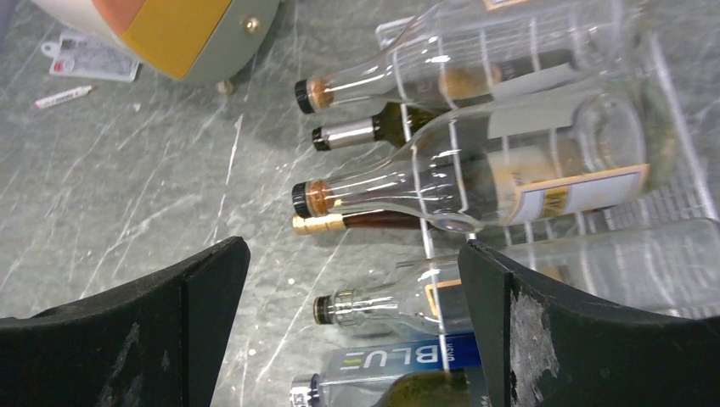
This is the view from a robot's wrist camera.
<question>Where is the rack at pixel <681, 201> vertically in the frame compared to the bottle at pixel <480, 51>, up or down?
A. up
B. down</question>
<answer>B</answer>
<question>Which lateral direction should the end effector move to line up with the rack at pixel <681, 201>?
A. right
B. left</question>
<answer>A</answer>
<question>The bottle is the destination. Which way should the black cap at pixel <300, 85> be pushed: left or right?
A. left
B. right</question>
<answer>B</answer>
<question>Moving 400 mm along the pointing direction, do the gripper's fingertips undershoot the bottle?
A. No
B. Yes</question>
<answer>A</answer>
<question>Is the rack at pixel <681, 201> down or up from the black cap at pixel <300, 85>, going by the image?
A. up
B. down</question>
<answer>B</answer>
